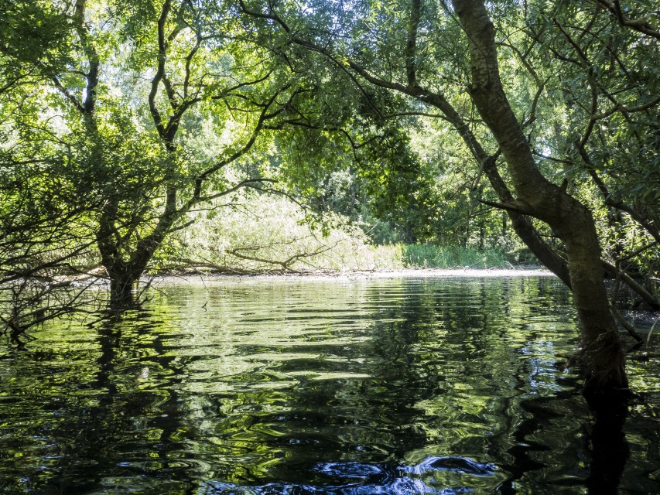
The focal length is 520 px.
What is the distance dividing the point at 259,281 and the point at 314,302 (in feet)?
36.9

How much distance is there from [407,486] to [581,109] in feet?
27.1

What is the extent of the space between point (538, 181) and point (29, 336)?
7982 millimetres

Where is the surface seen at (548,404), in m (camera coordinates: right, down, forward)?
(2.29, 1.64, 5.54)

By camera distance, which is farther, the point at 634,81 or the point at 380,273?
the point at 380,273

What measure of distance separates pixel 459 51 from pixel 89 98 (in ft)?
42.5

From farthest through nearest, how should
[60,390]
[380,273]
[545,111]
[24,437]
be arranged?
[380,273], [545,111], [60,390], [24,437]

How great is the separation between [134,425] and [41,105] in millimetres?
15185

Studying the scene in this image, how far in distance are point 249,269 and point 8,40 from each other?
55.1 feet

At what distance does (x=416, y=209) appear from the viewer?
9771 millimetres

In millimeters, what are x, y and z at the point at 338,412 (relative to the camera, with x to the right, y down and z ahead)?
(84, 1639, 5209)

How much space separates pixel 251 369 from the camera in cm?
705

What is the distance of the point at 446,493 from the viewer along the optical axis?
3.47 meters

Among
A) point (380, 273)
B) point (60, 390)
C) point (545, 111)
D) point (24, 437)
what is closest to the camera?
point (24, 437)

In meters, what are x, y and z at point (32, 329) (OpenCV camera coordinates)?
(-6.15, 1.71, 10.76)

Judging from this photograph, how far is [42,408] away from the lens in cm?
517

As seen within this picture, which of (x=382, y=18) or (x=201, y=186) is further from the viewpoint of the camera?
(x=201, y=186)

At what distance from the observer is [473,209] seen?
7.65m

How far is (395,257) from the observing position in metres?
38.7

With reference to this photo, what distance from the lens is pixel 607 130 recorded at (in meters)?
6.89

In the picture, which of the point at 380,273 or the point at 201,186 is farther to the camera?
the point at 380,273

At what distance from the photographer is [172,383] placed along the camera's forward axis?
20.7 ft

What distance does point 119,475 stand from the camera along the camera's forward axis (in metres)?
3.68
